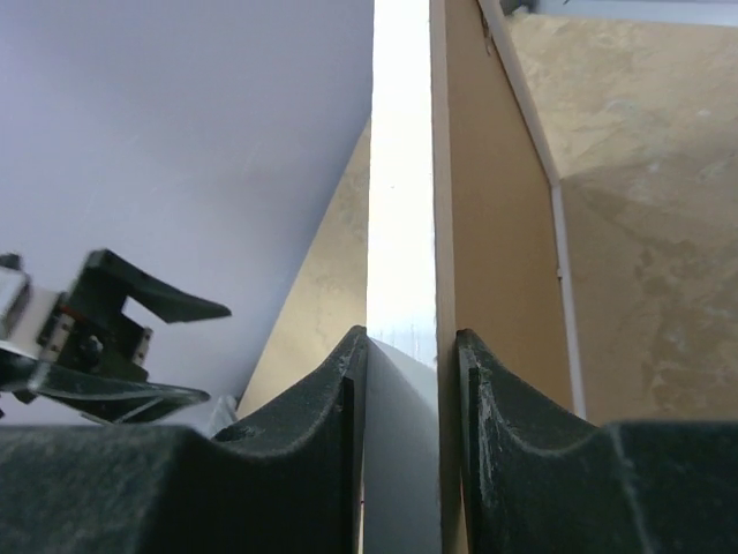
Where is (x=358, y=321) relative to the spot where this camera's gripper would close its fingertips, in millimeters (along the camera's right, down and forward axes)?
(-26, 40, 509)

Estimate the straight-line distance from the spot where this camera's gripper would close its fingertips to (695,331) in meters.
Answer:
0.302

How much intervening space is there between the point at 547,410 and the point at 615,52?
1.569 feet

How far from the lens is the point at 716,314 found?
1.107 feet

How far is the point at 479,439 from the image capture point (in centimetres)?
8.3

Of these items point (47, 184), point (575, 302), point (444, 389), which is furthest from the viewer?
point (47, 184)

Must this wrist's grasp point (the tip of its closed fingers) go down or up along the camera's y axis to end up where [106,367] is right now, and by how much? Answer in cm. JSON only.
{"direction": "down", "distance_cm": 6.1}

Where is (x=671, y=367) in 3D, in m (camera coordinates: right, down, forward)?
(0.228, 0.068, 0.354)

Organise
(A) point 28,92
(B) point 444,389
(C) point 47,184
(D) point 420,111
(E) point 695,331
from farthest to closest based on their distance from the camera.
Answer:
(C) point 47,184
(A) point 28,92
(E) point 695,331
(D) point 420,111
(B) point 444,389

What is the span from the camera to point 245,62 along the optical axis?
0.681 metres

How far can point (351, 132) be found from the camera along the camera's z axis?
800 millimetres

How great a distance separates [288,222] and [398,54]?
67.8 centimetres

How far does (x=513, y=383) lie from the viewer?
0.311 ft

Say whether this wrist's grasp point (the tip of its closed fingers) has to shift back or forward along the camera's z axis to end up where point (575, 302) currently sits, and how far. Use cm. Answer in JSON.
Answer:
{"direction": "forward", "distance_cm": 27.7}

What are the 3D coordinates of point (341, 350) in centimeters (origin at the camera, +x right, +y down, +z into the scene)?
(-0.6, 1.8, 12.1)

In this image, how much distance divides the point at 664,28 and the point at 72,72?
0.618m

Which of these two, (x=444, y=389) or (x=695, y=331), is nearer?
(x=444, y=389)

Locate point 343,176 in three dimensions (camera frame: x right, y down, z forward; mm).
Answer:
(-37, -150, 757)

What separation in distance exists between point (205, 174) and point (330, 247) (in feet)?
0.645

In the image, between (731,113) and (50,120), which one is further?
(50,120)

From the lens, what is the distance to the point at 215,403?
2.908 feet

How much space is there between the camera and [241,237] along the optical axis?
0.784 m

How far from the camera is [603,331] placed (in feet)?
1.313

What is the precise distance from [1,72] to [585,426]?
2.267 ft

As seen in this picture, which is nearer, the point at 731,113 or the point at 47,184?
the point at 731,113

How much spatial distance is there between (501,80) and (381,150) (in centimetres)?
16.5

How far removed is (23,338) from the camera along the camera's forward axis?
40.5cm
